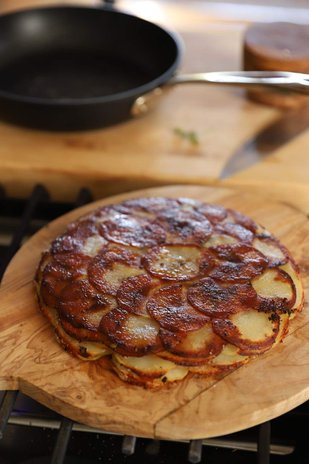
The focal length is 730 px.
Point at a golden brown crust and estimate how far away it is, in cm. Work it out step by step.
Pixel: (168, 288)
Edge pixels: (34, 282), (303, 292)
Apparent size = sqrt((303 - 34)^2 + (292 - 282)^2) = 269 px
Actual size ≈ 19.7 cm
Distance = focal length * actual size / apparent size = 730 * 19.7 / 269 = 53.5 cm
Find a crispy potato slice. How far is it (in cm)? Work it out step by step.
Pixel: (147, 380)
Edge pixels: (115, 371), (185, 375)
Apparent size = sqrt((185 - 115)^2 + (375 - 371)^2) = 70 px
Actual size ≈ 4.8 cm
Distance = focal length * actual size / apparent size = 730 * 4.8 / 70 = 50.1 cm
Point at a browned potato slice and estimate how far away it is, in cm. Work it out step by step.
Pixel: (177, 262)
Edge pixels: (141, 261), (212, 262)
Apparent size = sqrt((212 - 141)^2 + (262 - 261)^2) = 71 px
Actual size ≈ 5.4 cm
Distance = focal length * actual size / apparent size = 730 * 5.4 / 71 = 55.5 cm
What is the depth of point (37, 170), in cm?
68.8
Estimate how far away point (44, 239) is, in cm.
61.2
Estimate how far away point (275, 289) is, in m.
0.53
